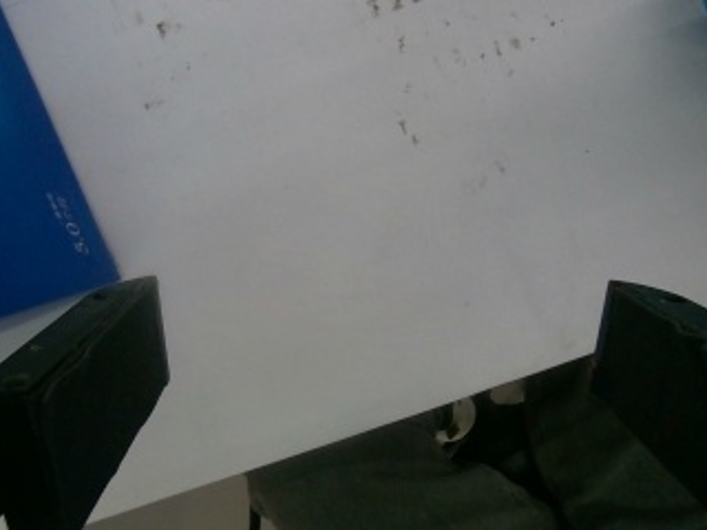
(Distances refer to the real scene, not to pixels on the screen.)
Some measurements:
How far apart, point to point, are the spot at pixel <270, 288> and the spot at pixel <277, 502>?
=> approximately 18.1 centimetres
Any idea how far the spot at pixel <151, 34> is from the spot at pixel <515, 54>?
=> approximately 20.3 centimetres
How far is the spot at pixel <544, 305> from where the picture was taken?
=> approximately 28.7 centimetres
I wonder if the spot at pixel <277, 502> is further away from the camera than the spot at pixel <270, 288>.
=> yep
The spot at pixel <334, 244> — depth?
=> approximately 27.8 centimetres
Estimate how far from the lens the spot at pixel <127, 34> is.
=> approximately 25.9 centimetres
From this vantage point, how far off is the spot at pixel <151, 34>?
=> approximately 25.9 centimetres
